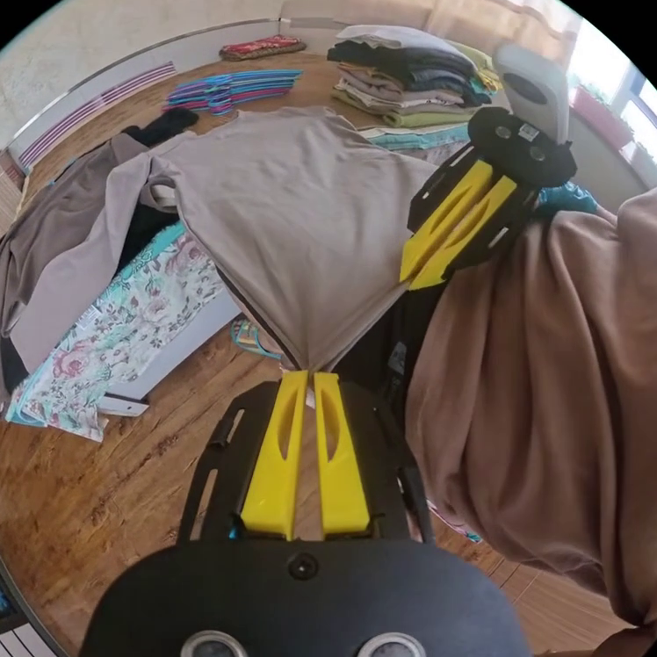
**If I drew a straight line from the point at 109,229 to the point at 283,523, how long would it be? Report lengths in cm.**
~47.9 cm.

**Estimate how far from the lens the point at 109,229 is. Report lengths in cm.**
~29.6 cm.

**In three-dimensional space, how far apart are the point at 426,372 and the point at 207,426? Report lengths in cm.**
~79.9 cm.

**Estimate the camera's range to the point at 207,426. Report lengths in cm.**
~73.9 cm.

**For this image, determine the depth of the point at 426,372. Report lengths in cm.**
~18.4 cm.

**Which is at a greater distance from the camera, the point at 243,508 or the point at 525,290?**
The point at 525,290.

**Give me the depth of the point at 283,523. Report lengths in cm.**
~5.2 cm.

